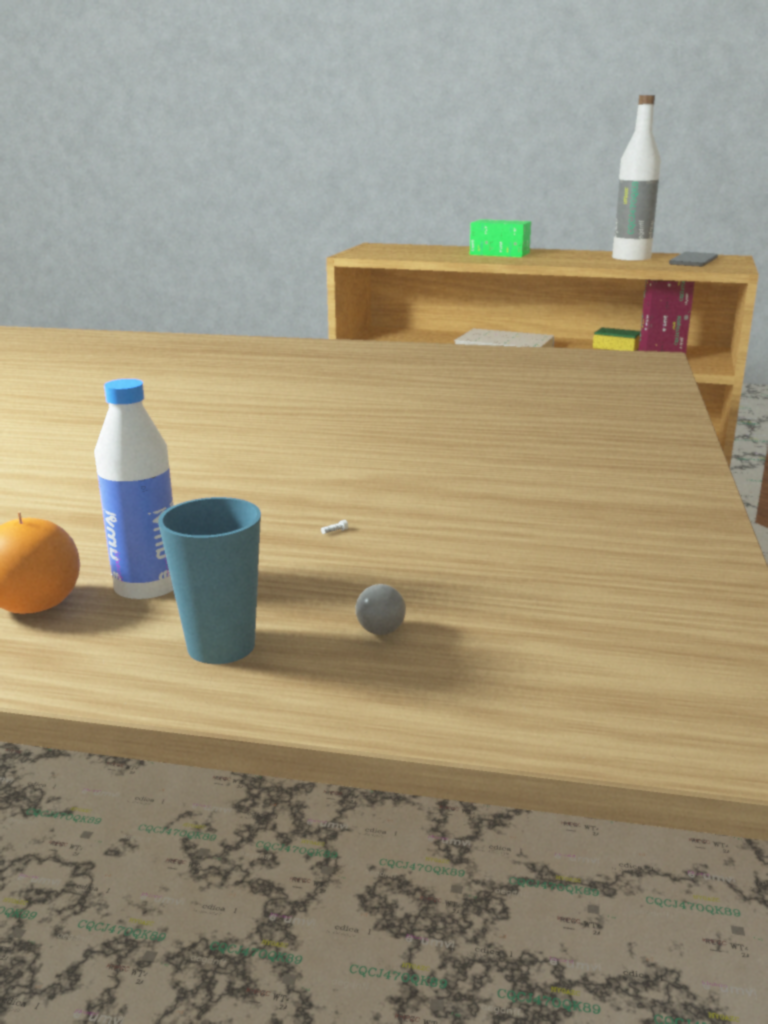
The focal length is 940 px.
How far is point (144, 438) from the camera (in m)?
0.753
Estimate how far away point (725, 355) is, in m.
1.922
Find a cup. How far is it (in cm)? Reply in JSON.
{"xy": [214, 574], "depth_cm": 66.3}
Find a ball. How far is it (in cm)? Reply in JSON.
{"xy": [380, 609], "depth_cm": 71.6}
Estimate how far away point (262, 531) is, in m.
0.922
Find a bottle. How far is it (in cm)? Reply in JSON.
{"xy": [134, 492], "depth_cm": 75.8}
